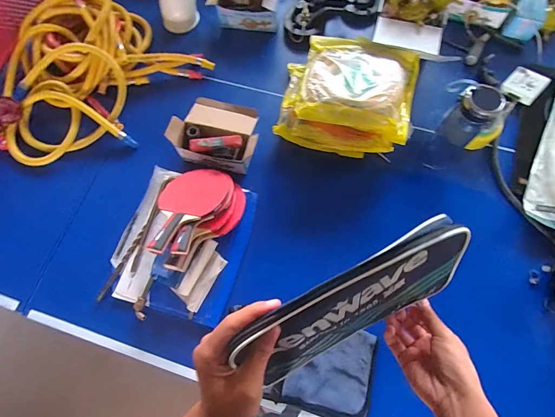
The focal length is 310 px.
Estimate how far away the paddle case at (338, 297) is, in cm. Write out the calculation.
Endpoints: (232, 367), (468, 229)
Physical size ≈ 30.8 cm
Size in the image = √((468 − 232)² + (367 − 229)²) = 273 px
Depth = focal length × physical size / size in the image = 310 × 30.8 / 273 = 35.0 cm
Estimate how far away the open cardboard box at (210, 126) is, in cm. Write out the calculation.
Endpoints: (168, 123), (256, 144)
Physical size ≈ 23.3 cm
Size in the image = √((256 − 168)² + (144 − 123)²) = 90 px
Depth = focal length × physical size / size in the image = 310 × 23.3 / 90 = 80.3 cm
